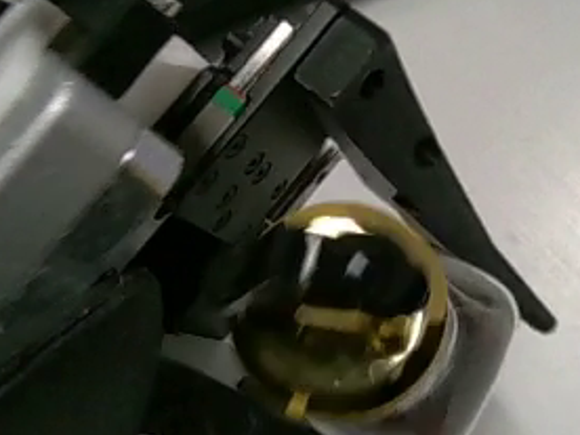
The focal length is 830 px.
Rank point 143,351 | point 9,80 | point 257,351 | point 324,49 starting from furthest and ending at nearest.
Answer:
point 257,351 > point 324,49 > point 143,351 > point 9,80

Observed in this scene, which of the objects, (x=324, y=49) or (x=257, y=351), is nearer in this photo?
(x=324, y=49)

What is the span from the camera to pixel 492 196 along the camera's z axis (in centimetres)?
47.3

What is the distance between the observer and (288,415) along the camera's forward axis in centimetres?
21.5

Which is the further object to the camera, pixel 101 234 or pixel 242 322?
pixel 242 322

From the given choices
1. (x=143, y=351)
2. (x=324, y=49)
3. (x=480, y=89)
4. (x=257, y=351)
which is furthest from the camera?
(x=480, y=89)

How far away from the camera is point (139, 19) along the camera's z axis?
132mm

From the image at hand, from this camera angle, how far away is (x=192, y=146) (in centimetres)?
18.4

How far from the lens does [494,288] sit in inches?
8.87

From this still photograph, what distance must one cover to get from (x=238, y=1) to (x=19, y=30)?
41.3 centimetres

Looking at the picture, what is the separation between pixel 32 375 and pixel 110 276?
3.8 centimetres

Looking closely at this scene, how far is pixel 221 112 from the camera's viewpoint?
184mm

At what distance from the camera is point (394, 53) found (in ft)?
0.616

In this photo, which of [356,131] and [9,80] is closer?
[9,80]

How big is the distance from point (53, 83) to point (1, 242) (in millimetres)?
25

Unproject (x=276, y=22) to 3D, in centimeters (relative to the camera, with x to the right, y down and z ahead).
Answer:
(-0.3, -4.5, 19.3)

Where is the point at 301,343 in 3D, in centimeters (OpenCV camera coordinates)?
(0.3, 3.1, 20.5)

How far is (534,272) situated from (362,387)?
278 millimetres

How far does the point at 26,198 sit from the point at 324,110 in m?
0.081

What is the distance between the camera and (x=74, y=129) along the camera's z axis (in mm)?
127

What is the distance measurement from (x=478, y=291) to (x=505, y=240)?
0.247 m

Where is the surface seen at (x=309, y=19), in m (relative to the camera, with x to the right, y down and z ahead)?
(0.005, -0.045, 0.186)

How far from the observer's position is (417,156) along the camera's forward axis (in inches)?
8.35
